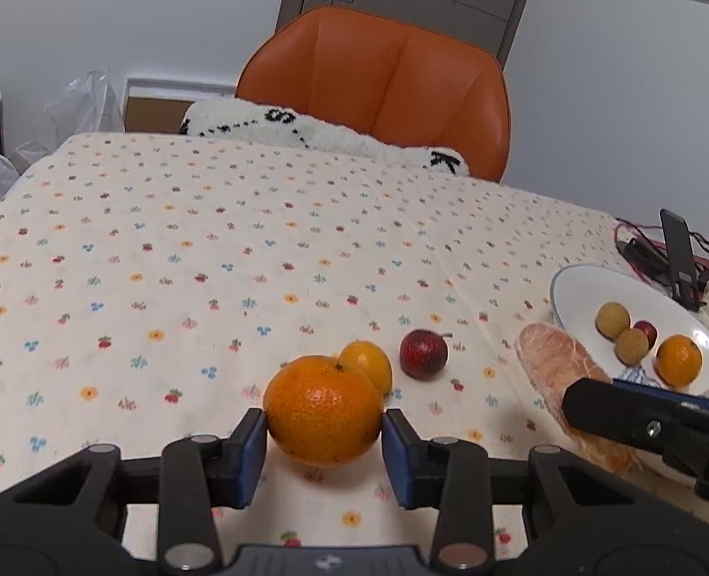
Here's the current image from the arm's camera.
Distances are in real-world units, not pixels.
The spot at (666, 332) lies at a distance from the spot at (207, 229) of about 363 mm.
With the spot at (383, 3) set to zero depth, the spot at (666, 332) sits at -1127 mm.
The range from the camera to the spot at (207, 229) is 300 mm.
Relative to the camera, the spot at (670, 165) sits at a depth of 975 mm.
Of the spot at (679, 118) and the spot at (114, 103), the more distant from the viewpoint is the spot at (114, 103).
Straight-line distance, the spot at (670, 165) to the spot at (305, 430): 1236 mm.
